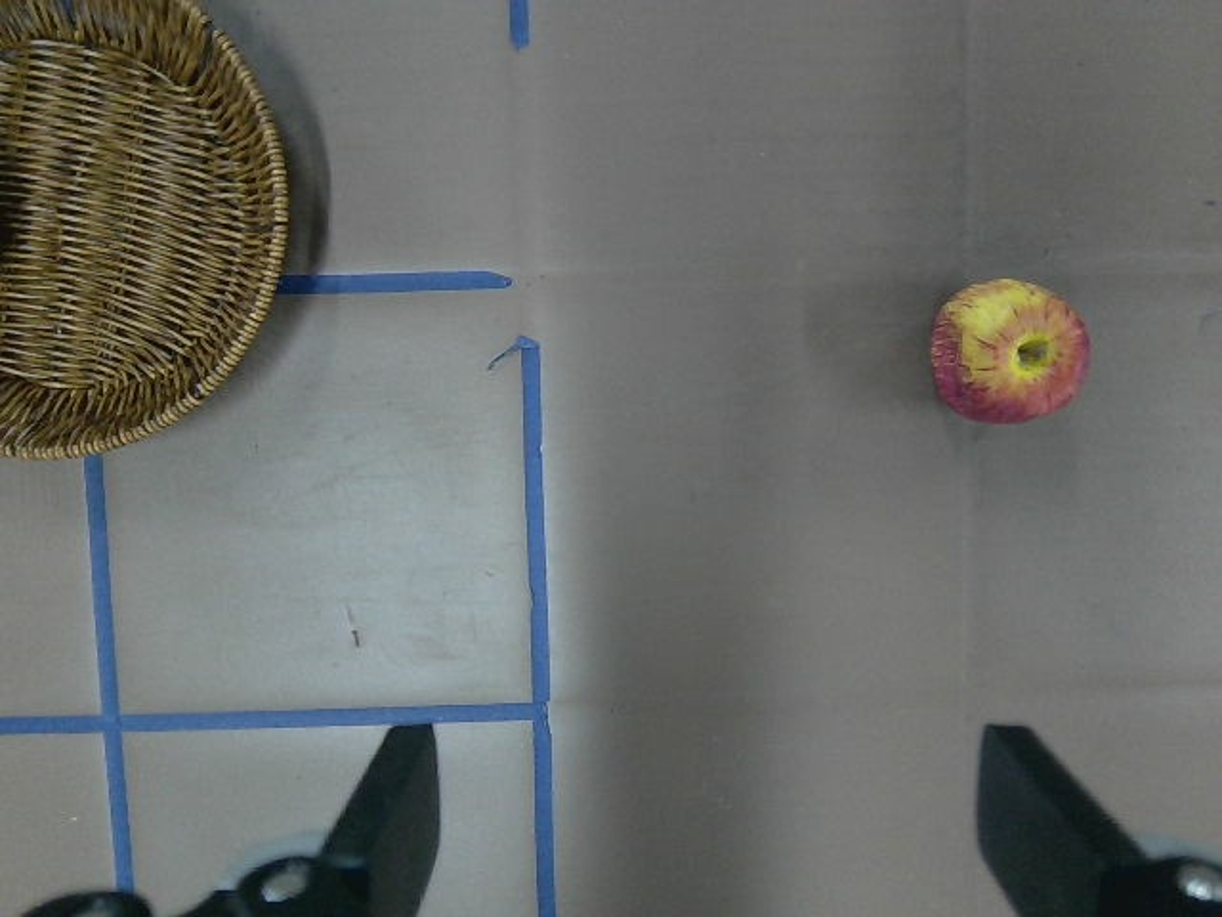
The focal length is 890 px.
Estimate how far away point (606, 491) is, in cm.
48.9
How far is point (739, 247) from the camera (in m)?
0.476
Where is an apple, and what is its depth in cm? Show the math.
Pixel: (1011, 348)
Opposite edges: (1010, 279), (1010, 423)
Size in the image = 423 − 279 = 144 px
Real size ≈ 6.9 cm
Distance = focal length × real size ÷ size in the image = 890 × 6.9 ÷ 144 = 42.6 cm
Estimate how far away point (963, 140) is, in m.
0.472
